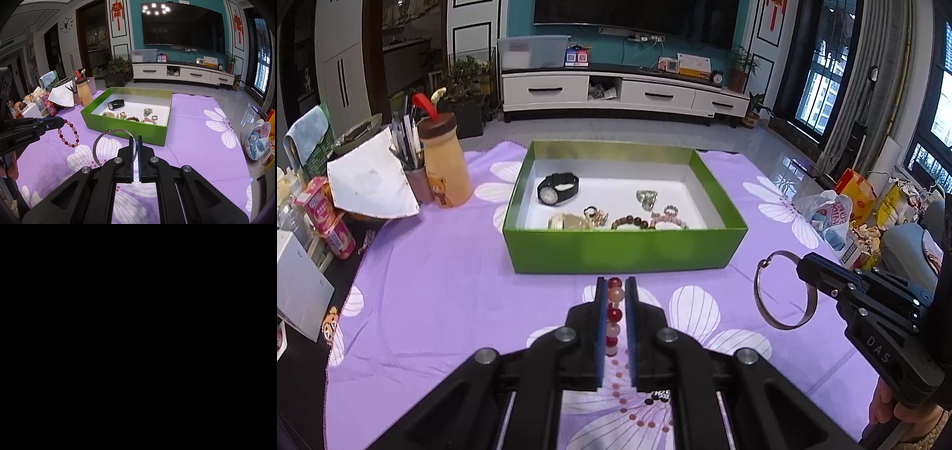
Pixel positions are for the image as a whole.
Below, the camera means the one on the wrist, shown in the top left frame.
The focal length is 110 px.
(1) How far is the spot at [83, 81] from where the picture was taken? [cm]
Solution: 44.0 cm
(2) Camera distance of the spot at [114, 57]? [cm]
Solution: 203.4 cm
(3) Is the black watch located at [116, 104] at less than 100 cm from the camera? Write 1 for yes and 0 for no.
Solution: 1
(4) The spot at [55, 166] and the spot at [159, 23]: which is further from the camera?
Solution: the spot at [159, 23]
